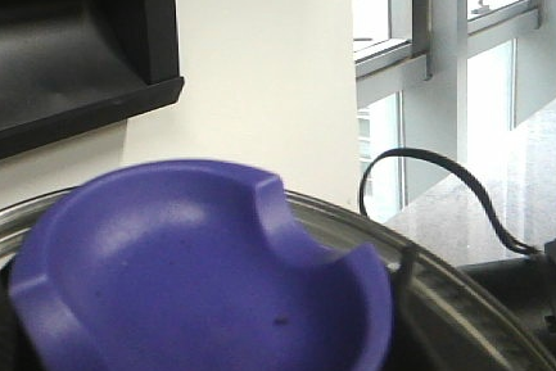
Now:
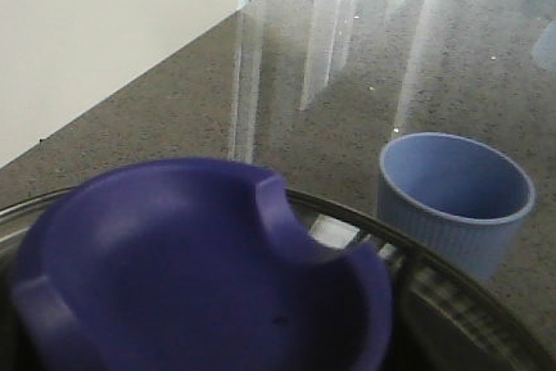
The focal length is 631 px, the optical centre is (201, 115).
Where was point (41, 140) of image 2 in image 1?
hidden
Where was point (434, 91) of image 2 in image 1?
out of view
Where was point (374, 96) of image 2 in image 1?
hidden
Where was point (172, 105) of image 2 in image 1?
hidden
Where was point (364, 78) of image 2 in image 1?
hidden
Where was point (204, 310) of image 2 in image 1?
moved
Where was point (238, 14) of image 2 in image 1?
hidden
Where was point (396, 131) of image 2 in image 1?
hidden
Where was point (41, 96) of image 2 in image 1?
hidden
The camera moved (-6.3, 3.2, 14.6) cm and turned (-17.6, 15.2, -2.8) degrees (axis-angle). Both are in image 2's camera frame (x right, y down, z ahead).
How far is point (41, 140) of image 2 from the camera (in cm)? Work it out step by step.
In image 1: hidden, so can't triangulate
Depth by eye ≈ 55.7 cm
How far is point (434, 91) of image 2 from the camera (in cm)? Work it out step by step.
In image 1: out of view, so can't triangulate
Depth by eye ≈ 66.8 cm
